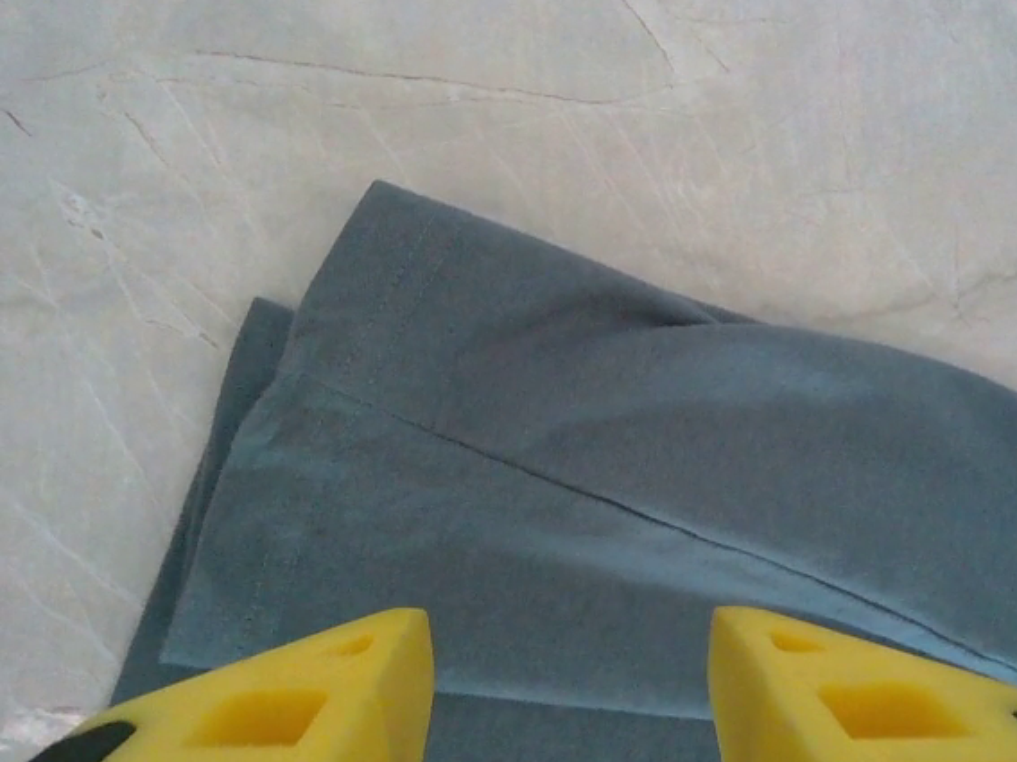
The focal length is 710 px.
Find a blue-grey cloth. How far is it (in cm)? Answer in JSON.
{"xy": [544, 449], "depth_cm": 17.2}
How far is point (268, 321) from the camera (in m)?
0.162
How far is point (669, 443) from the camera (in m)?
0.178
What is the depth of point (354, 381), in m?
0.163
